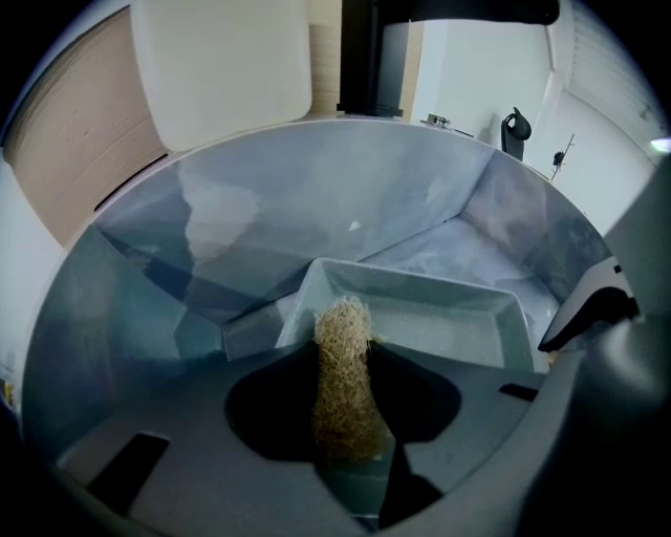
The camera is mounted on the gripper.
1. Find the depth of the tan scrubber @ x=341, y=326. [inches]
The camera is 3.7in from the tan scrubber @ x=341, y=326.
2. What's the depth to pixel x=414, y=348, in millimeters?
Around 115mm.
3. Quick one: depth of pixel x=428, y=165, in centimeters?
Its depth is about 11.4cm.
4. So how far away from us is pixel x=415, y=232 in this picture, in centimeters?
It's 19.6cm away.
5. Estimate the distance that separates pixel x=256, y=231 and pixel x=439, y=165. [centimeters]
16.7cm or so.
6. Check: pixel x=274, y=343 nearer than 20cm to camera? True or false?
true
